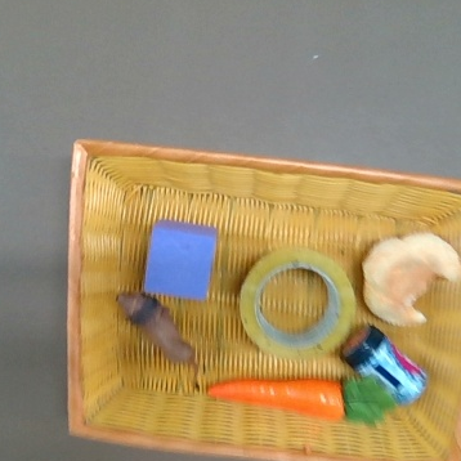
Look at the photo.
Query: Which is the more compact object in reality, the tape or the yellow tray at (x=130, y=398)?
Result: The tape.
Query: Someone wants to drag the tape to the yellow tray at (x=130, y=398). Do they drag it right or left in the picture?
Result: Left.
